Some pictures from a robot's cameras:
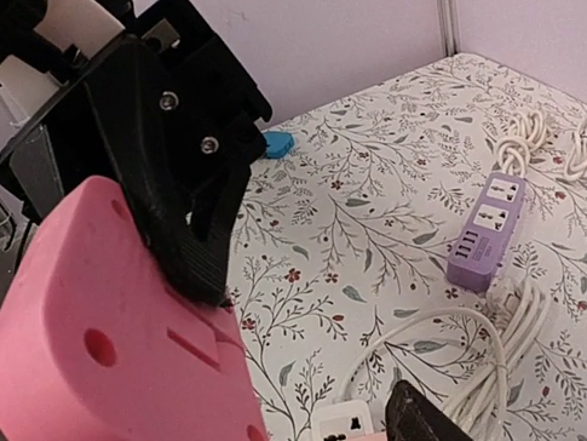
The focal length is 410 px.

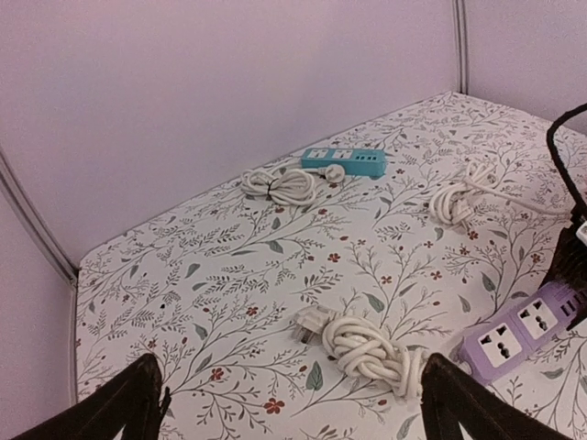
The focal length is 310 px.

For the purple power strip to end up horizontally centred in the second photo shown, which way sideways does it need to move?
Left.
